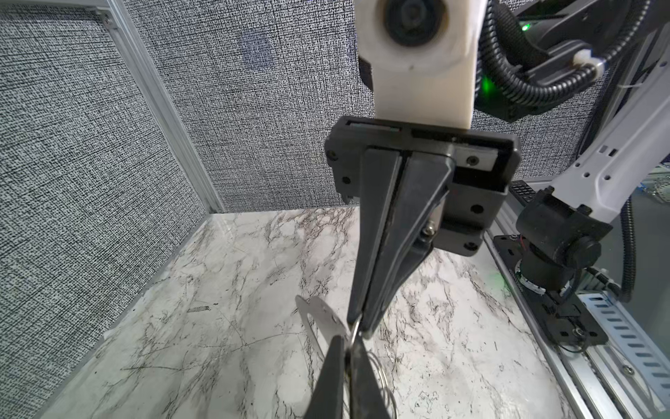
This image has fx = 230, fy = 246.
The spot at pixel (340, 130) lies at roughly 5.1in from the camera.
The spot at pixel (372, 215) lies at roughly 4.2in from the camera.
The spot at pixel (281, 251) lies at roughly 20.9in from the camera.
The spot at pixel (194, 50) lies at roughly 20.3in from the camera.
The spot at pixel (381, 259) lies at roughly 4.0in from the camera.
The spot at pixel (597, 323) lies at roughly 12.8in from the camera.
